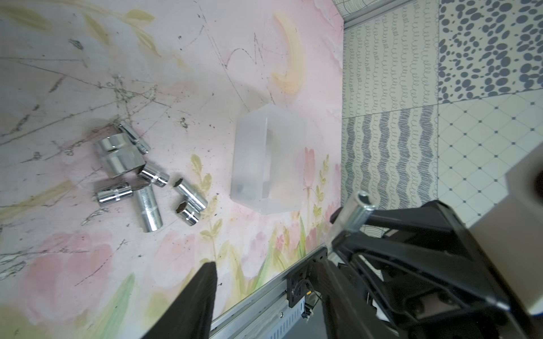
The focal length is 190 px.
Q: how far away is the chrome socket @ column 117, row 192 from the camera in this shot
Measure in cm. No need to be exact. Number only.
A: 18
Q: What's the horizontal offset of the chrome socket @ column 117, row 192 from the tool tip in this view in cm? No need to be exact.
A: 14 to the left
